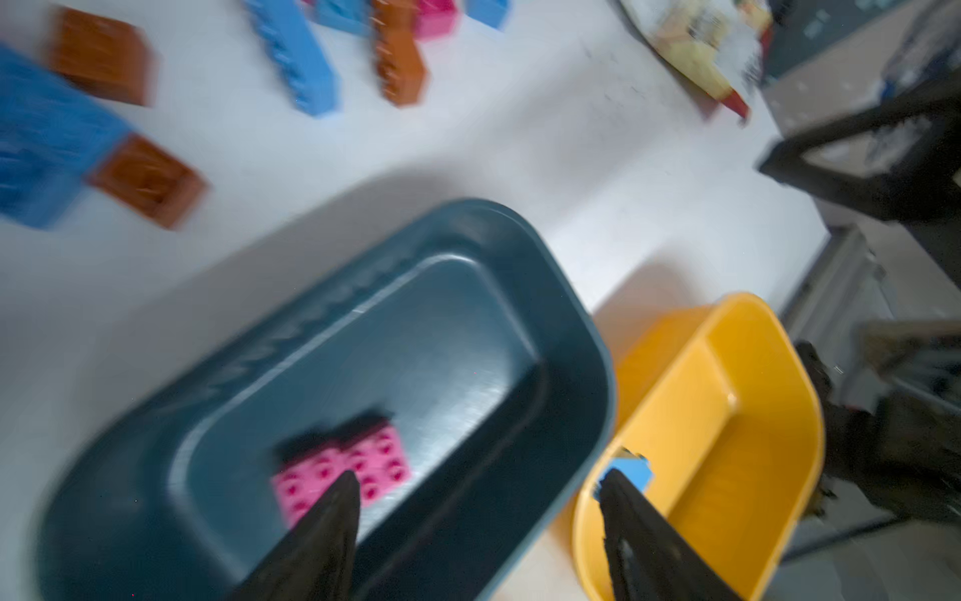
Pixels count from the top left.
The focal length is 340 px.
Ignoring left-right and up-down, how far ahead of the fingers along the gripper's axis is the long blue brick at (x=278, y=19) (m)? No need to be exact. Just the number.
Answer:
0.17
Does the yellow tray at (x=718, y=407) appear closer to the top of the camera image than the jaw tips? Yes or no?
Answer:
Yes.
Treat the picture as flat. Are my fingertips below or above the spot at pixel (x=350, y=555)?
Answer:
Above.
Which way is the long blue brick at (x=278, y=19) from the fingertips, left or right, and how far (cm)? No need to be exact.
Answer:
left by 11
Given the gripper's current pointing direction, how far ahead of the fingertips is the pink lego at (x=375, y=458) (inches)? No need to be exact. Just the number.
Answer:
3
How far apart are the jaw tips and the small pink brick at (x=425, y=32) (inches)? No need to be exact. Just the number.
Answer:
11
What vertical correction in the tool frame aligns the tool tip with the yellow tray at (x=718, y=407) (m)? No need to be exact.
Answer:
down by 0.15
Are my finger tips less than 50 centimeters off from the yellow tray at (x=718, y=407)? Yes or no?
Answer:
Yes.
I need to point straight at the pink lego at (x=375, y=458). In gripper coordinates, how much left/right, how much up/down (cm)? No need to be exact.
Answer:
left by 6, then down by 8
